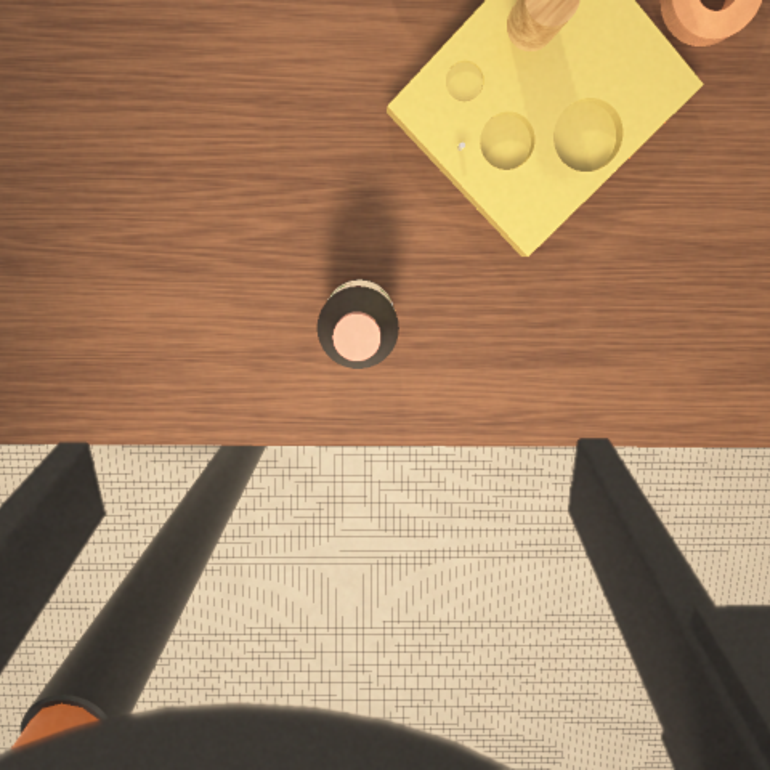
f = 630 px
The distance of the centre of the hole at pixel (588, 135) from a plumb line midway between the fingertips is 21.5 centimeters.
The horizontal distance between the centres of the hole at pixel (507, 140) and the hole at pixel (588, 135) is 6.3 centimeters.
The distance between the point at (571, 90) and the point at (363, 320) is 25.5 centimeters.
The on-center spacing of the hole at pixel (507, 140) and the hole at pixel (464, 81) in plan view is 5.5 centimeters.
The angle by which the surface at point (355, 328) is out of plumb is 90°.
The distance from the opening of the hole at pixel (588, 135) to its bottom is 1.4 centimeters.
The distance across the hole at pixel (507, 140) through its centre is 4.3 centimeters.
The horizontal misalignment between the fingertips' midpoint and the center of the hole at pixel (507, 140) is 16.5 centimeters.
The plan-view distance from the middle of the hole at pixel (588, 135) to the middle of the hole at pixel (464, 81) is 10.4 centimeters.
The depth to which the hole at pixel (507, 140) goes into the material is 1.3 centimeters.
